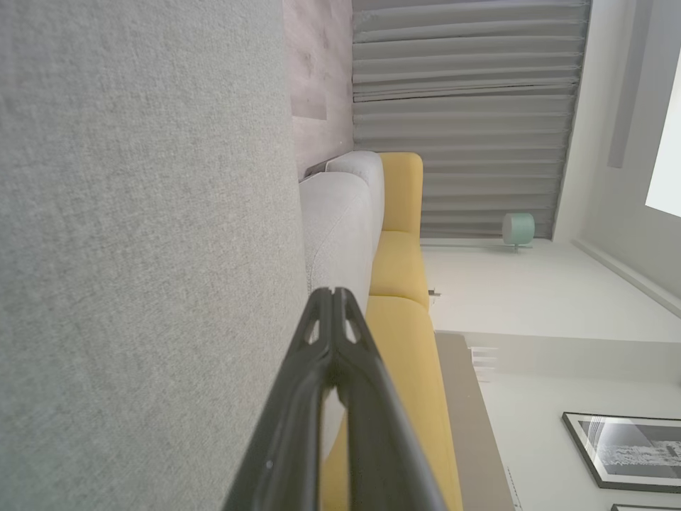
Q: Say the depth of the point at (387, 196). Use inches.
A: 113.1in
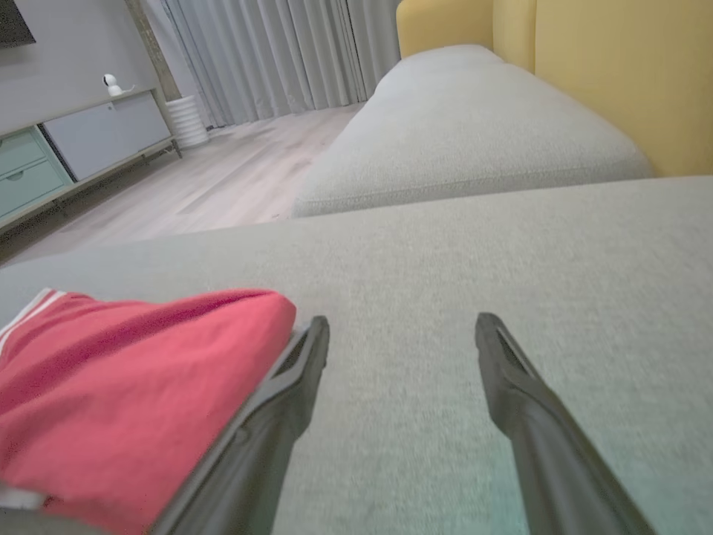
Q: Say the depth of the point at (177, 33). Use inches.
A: 140.2in
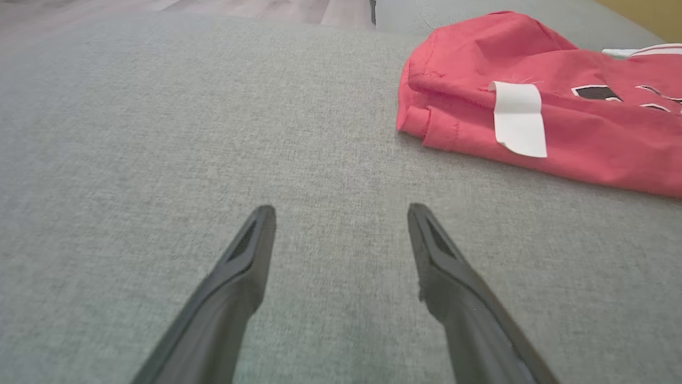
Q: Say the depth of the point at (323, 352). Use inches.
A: 4.7in
